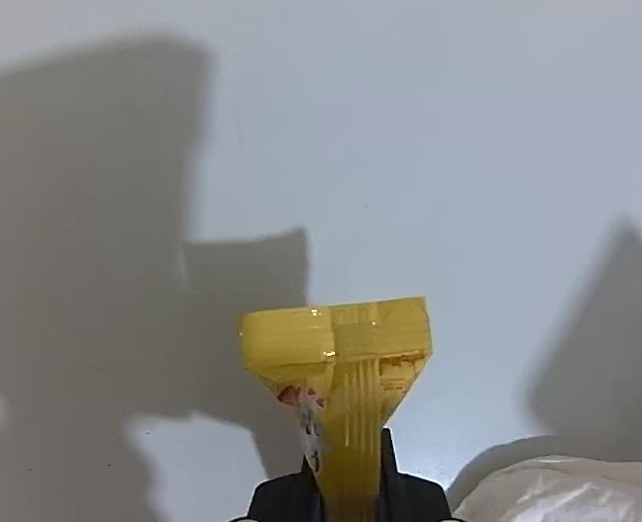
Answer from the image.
Question: What's the additional depth of point (320, 234) compared with point (264, 375) in centimetres? Tell me briefly.
Answer: 6.9 centimetres farther.

Question: What's the front-to-back distance from point (261, 353) to point (509, 425), relative to the camera in centimetres? Answer in a sentence.
Answer: Point (509, 425) is 6.8 centimetres farther back.

Question: Point (247, 69) is it farther from camera than point (584, 14)? Yes or no?
Answer: no

Question: What distance is point (241, 64) from the camera at in centimetres? Tell me briefly.
Answer: 17.1 centimetres, roughly.

